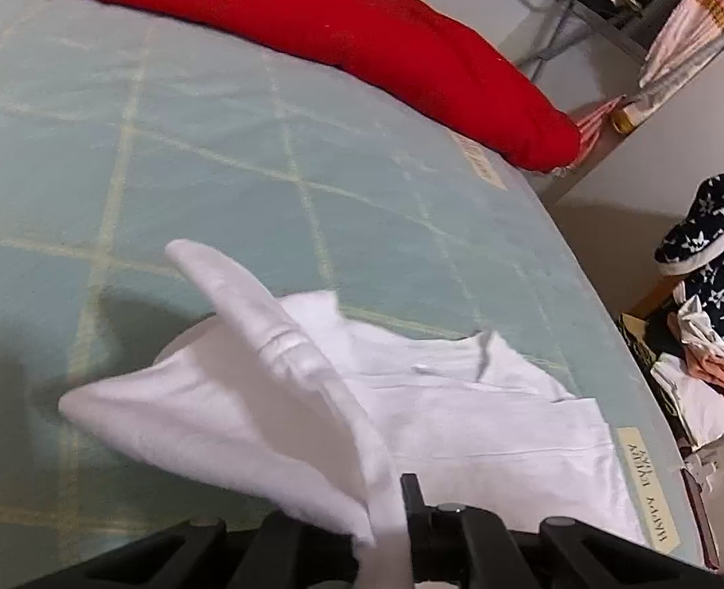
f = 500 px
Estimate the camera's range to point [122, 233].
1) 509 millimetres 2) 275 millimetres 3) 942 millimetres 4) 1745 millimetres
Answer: 2
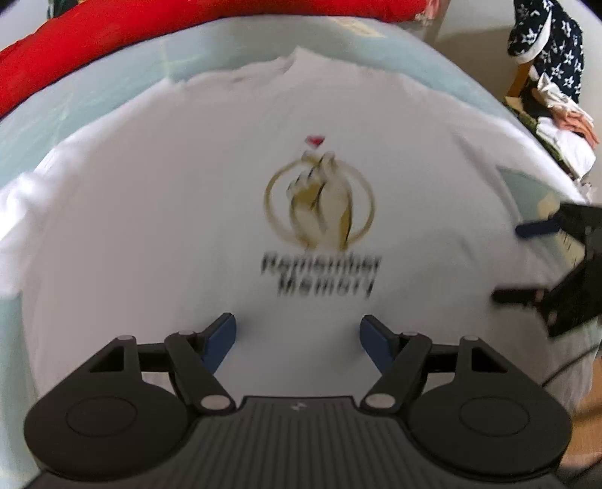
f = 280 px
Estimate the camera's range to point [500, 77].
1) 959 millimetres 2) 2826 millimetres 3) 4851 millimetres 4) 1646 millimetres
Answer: 1
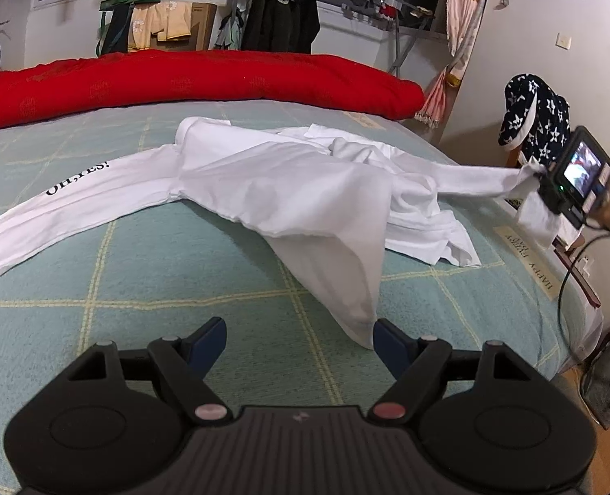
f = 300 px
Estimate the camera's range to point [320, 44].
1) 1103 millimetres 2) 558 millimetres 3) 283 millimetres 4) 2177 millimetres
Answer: 4
